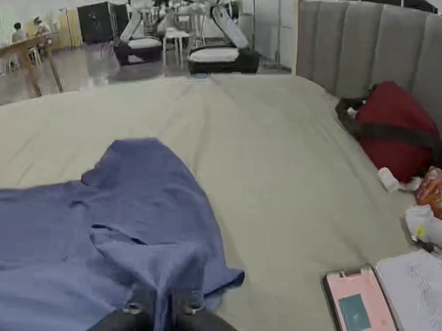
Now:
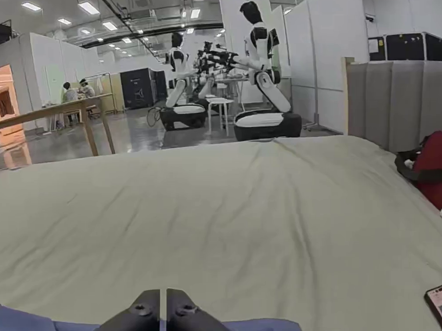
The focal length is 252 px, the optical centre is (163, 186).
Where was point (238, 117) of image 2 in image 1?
[192, 52]
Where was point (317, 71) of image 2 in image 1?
[281, 9]
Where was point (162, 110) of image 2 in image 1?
[116, 44]
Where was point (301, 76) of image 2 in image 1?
[265, 13]
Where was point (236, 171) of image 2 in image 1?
[153, 111]
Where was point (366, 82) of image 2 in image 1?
[317, 21]
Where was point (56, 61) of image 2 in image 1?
[10, 1]
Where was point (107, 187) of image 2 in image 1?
[23, 134]
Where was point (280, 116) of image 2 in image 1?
[235, 51]
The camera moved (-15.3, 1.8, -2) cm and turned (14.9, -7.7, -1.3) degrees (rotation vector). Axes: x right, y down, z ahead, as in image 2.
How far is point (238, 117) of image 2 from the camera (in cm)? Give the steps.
Match in image 1: (192, 52)
Lens distortion: too large to triangulate
Estimated depth ≈ 255.6 cm
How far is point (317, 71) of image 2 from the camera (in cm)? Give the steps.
Match in image 1: (281, 9)
Lens distortion: too large to triangulate
Estimated depth ≈ 262.8 cm
